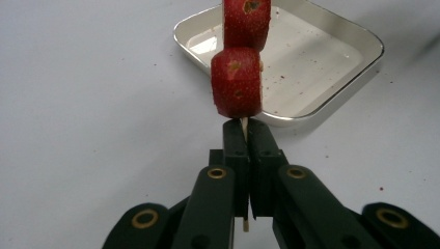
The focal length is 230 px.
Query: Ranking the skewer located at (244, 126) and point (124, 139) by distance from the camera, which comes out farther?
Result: point (124, 139)
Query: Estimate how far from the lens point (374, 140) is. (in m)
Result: 0.161
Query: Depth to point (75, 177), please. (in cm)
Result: 14.2
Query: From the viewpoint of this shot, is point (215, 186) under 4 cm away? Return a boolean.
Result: false
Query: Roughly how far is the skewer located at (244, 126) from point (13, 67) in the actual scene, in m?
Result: 0.227
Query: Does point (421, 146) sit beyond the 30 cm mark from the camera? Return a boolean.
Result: false
